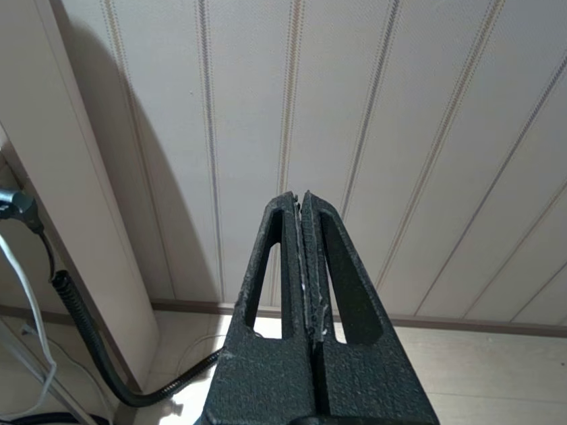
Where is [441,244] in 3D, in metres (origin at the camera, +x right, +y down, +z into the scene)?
(0.311, 0.065, 0.869)

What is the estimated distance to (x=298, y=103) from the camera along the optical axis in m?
0.643

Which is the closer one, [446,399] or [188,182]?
[188,182]

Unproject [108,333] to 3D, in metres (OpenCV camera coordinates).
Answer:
(-0.317, 0.219, 0.759)

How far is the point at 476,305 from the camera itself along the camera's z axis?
1.031 metres

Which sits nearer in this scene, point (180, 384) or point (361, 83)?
point (361, 83)

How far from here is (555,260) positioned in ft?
2.904

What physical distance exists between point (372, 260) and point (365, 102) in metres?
0.398

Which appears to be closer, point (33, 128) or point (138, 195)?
point (33, 128)

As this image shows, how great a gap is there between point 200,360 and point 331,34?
832mm

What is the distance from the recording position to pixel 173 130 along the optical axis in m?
0.694

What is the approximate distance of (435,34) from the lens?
554 mm

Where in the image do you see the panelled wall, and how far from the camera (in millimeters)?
[467, 114], 640 millimeters

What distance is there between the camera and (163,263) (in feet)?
3.250

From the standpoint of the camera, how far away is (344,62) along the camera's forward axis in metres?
0.590

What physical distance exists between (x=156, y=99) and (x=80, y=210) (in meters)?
0.202

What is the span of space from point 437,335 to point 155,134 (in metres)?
0.841

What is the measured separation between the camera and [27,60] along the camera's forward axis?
0.466m
